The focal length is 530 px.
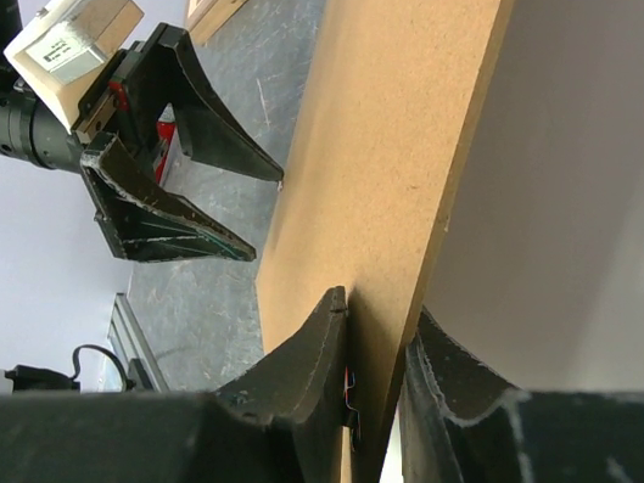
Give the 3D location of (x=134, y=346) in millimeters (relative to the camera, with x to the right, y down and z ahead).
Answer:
(-247, 139, 730)

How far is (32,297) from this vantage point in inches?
32.87

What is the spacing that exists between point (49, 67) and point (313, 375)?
9.54 inches

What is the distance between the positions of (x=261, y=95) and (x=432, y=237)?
0.395 meters

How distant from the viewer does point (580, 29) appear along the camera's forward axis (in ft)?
0.631

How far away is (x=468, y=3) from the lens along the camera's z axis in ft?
0.345

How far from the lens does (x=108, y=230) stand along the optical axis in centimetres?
32.2

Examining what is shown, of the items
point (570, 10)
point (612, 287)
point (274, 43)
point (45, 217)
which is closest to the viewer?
point (612, 287)

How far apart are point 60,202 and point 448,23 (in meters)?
0.810

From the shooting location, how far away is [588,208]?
0.180 m

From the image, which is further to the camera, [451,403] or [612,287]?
[612,287]

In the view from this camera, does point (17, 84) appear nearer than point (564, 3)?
No

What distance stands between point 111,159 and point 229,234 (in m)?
0.084

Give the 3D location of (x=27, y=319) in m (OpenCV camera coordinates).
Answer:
(-0.441, 0.117, 0.840)

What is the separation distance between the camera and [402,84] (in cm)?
13.5

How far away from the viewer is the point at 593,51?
186 mm

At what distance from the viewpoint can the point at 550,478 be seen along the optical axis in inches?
1.16

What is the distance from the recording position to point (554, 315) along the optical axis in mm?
187

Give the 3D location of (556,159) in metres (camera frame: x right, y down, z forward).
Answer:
(0.091, -0.032, 0.195)

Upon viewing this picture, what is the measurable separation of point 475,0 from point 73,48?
0.210 metres

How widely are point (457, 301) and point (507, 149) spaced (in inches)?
2.77

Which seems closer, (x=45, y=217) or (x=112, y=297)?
(x=45, y=217)

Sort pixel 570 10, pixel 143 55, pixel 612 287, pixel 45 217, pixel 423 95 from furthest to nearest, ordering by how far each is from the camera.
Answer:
pixel 45 217
pixel 143 55
pixel 570 10
pixel 612 287
pixel 423 95
